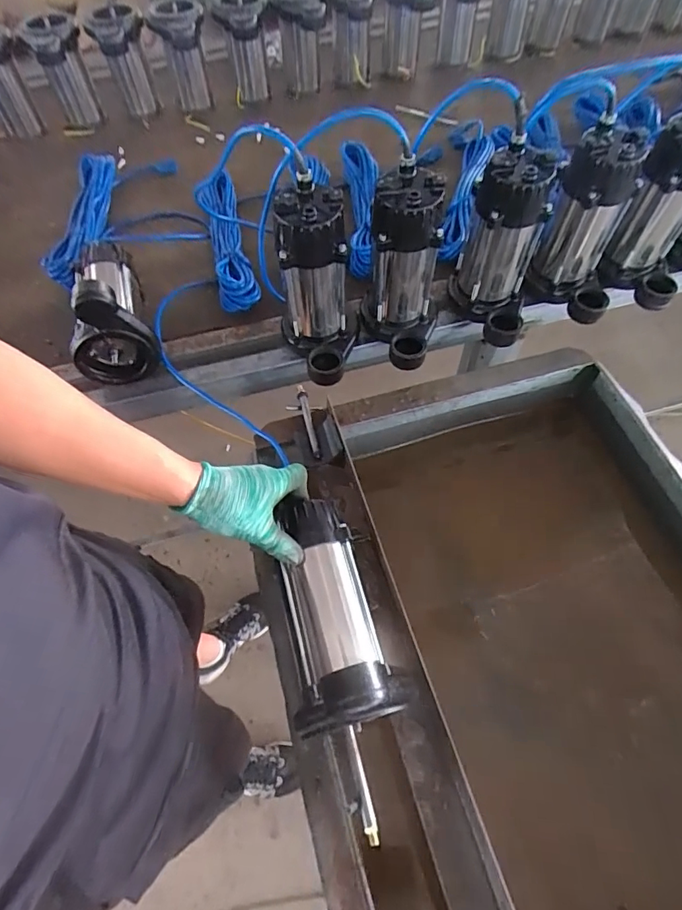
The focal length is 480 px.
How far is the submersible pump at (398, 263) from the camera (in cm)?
68.7
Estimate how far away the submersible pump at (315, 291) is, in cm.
67.3
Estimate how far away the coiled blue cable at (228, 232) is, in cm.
87.0
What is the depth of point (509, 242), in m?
0.64
